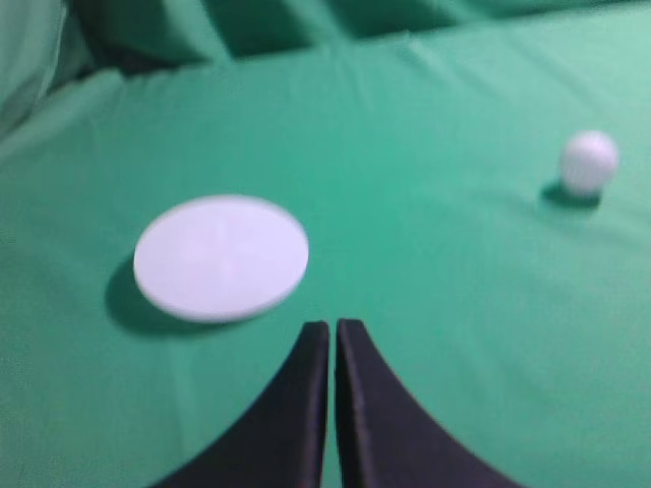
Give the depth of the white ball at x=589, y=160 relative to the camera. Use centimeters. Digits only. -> 35.5
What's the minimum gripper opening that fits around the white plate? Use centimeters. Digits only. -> 11.7
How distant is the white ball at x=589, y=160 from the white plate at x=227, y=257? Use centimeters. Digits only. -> 26.2
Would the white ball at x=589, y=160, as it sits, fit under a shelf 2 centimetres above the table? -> No
